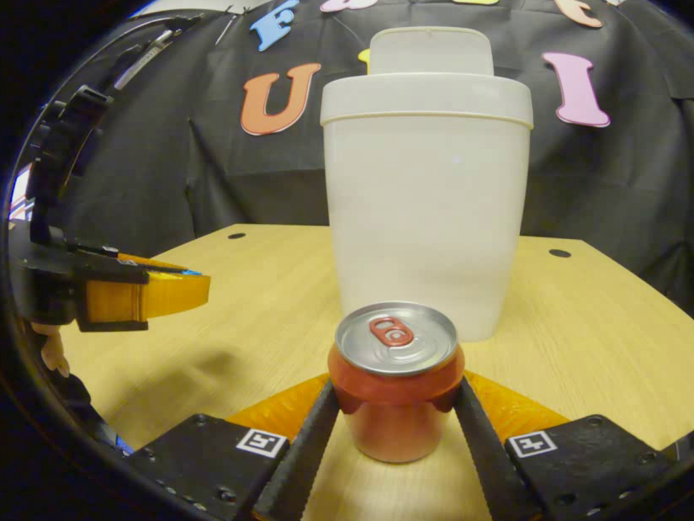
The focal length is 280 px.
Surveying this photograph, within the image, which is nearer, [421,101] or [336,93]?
[421,101]

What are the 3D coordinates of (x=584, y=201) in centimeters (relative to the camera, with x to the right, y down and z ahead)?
(63.8, -19.1, 50.5)

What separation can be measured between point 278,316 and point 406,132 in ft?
0.945

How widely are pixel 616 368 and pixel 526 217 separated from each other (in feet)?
1.880

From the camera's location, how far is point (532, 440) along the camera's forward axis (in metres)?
0.051

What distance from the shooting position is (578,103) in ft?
1.259

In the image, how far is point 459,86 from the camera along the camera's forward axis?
0.163 meters

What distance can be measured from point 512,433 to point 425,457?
0.367ft

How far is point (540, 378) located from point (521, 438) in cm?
19.0

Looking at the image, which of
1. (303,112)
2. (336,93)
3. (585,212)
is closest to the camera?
(336,93)

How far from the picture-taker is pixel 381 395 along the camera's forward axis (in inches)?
3.83

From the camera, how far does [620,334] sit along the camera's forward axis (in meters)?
0.193

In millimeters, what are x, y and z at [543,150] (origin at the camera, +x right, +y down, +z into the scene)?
(495, -337, 504)

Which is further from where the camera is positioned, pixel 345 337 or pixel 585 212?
pixel 585 212

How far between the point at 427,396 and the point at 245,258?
1.794ft

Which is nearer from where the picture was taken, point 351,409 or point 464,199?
point 351,409

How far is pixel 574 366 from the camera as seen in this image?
0.592 ft

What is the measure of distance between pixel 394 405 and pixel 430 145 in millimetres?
210

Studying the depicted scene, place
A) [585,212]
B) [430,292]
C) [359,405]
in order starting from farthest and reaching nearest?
[585,212] > [430,292] > [359,405]

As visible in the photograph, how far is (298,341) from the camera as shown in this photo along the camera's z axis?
29.1cm

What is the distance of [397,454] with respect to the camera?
11.6 centimetres

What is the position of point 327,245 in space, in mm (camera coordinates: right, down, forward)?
(-45, -39, 618)

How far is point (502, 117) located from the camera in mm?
163
